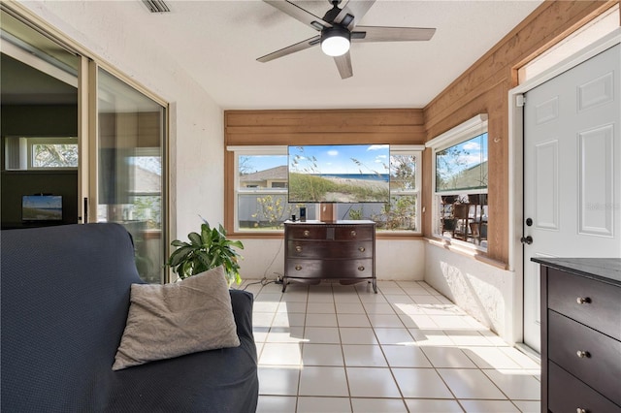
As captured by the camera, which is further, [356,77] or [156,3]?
[356,77]

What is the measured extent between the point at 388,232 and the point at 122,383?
3.53 meters

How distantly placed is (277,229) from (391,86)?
241 cm

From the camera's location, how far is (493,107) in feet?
8.14

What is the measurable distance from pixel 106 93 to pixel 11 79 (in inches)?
17.8

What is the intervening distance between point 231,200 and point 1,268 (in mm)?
3214

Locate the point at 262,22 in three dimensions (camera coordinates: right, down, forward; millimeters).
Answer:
(-354, -1354, 2053)

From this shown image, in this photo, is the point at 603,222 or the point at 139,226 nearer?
the point at 603,222

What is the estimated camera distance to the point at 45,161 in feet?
5.96

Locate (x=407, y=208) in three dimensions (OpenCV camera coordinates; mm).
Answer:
(1418, 36, 4094)

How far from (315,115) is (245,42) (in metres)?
1.78

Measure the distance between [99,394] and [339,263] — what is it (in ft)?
8.82

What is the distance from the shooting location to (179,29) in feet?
6.96

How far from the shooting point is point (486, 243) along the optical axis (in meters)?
2.69

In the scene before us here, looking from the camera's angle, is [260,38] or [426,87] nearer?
[260,38]

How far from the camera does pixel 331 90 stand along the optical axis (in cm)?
332

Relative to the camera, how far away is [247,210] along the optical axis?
13.7ft

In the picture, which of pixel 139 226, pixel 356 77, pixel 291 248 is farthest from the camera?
pixel 291 248

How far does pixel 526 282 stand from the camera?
2.15 metres

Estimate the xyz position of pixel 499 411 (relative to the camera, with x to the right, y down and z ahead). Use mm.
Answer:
(1043, 1135, 1541)

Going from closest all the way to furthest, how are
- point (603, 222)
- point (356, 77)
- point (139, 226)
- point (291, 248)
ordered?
point (603, 222)
point (139, 226)
point (356, 77)
point (291, 248)

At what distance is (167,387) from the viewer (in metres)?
1.05

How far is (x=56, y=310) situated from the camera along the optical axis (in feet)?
3.33
